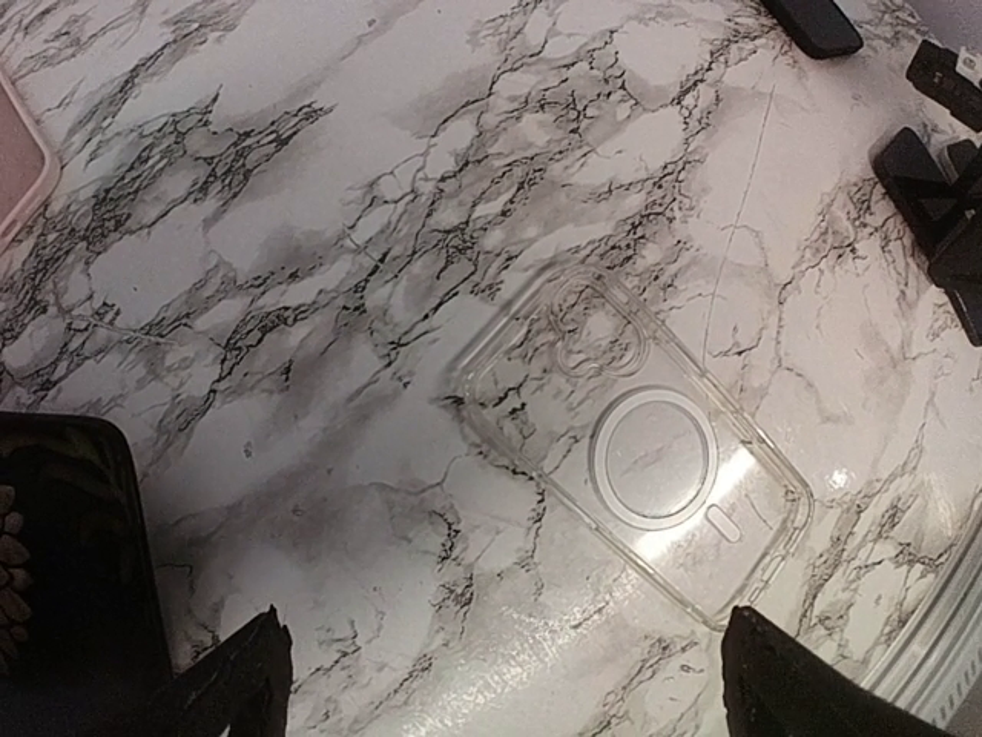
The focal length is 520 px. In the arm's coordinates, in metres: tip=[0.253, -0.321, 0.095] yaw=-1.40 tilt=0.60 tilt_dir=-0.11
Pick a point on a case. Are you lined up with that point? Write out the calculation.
Case: pixel (577, 387)
Going straight down, the gripper lands at: (461, 562)
Offset right in the image: about 0.044 m
Offset up in the image: about 0.063 m
Image right, in the arm's axes = (cos(yaw), sin(yaw)) = (cos(-1.40), sin(-1.40)) = (0.170, -0.985)
Image up, in the arm's axes = (-sin(yaw), cos(yaw)) = (0.985, 0.170)
Move = offset right * image right + offset up * image up = 0.044 * (0.170, -0.985) + 0.063 * (0.985, 0.170) = (0.070, -0.033) m
Goal = tip + move = (0.253, -0.321) + (0.070, -0.033) = (0.323, -0.354) m
Length of the move = sqrt(0.070^2 + (-0.033)^2) = 0.077 m
Lined up (within 0.02 m)? 0.077 >= 0.02, so no
